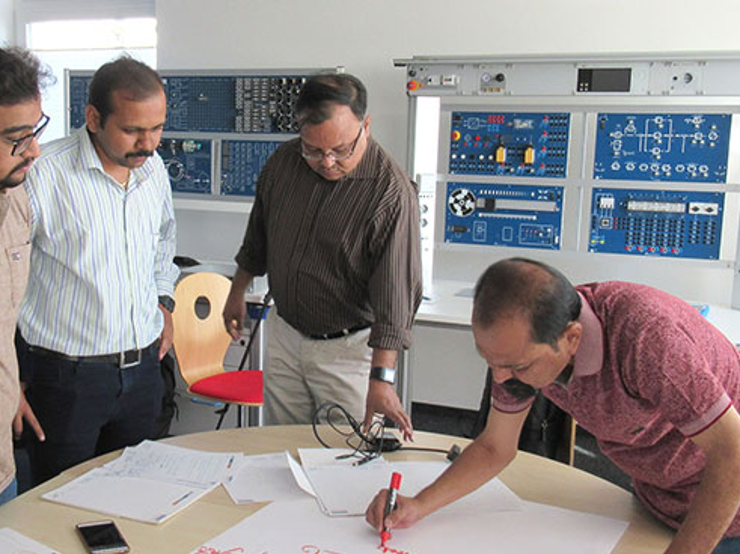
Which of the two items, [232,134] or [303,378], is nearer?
[303,378]

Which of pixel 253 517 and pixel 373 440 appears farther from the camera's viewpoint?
pixel 373 440

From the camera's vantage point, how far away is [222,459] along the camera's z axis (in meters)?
1.79

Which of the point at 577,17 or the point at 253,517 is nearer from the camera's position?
the point at 253,517

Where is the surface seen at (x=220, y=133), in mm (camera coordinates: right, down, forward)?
(-799, -771, 4540)

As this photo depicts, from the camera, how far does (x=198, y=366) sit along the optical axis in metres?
3.52

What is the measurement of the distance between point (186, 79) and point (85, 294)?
9.31 ft

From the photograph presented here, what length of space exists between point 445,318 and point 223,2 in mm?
2364

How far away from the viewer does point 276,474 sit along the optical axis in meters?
1.72

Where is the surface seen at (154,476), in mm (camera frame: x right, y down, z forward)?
(-433, 401, 1684)

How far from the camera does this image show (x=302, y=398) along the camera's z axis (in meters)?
2.34

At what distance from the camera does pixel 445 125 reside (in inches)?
173

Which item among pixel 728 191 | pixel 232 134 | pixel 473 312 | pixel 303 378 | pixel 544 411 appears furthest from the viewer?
pixel 232 134

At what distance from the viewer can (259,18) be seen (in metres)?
4.67

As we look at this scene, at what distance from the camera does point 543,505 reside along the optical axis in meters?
1.66

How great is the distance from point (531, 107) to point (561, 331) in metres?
2.92

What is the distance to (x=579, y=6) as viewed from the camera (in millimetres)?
4210

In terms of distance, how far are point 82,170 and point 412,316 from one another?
891 millimetres

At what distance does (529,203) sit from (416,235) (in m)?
1.96

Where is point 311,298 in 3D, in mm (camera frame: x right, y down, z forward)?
(-155, 58, 2240)

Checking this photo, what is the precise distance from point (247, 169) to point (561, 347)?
3381 millimetres

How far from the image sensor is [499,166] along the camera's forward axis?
4.10 m

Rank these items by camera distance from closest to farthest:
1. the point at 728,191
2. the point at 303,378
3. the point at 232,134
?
the point at 303,378 < the point at 728,191 < the point at 232,134
